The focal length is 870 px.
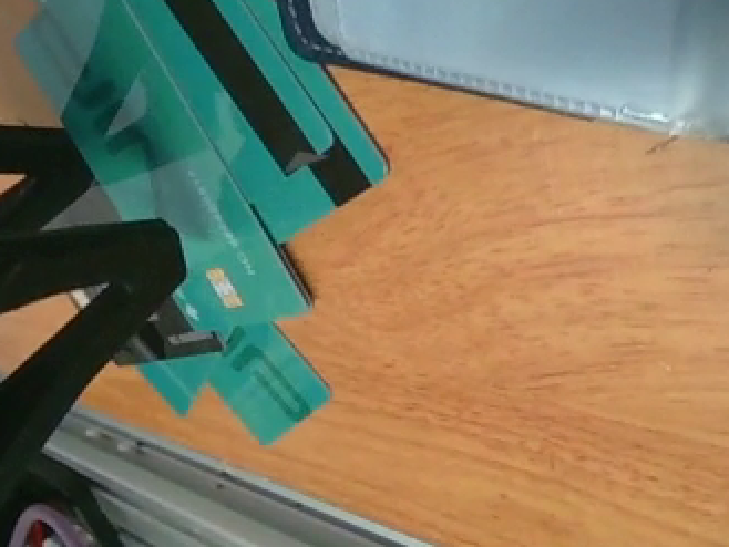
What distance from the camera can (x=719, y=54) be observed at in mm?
94

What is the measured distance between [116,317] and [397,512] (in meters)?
0.09

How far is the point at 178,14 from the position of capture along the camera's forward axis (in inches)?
6.56

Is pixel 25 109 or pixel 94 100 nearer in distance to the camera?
pixel 94 100

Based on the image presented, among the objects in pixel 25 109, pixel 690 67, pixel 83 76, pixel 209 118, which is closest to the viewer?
pixel 690 67

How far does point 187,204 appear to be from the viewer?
202mm

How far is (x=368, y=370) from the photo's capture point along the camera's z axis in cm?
19.4

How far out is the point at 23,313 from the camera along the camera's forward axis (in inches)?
13.37

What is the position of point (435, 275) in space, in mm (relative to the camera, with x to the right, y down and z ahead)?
(13, 1, 161)

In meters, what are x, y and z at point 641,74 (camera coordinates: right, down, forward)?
(0.032, -0.023, 0.103)

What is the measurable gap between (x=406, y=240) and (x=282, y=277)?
0.134ft

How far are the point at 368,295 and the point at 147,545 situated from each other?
26.9cm

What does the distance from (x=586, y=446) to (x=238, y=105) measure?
92 mm

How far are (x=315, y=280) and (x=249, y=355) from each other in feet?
0.15

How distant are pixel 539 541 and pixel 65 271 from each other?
114mm

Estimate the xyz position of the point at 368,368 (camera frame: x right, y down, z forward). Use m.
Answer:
(0.001, 0.021, 0.194)

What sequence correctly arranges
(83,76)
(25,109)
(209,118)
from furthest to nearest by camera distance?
(25,109), (83,76), (209,118)

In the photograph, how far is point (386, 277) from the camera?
6.74 inches

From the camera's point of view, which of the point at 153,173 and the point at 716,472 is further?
the point at 153,173

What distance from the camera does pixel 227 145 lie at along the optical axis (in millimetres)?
179

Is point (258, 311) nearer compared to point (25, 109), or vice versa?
point (258, 311)

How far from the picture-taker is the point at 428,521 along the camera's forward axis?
214 mm

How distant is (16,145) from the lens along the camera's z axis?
0.685ft
